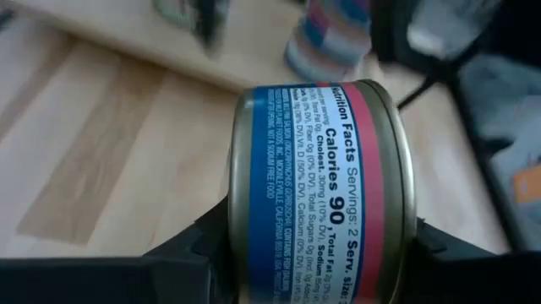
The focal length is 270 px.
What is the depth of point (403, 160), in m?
0.07
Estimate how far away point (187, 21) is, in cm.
28.6
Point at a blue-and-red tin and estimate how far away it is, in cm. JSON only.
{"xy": [321, 194], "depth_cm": 6.8}
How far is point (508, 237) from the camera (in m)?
0.38
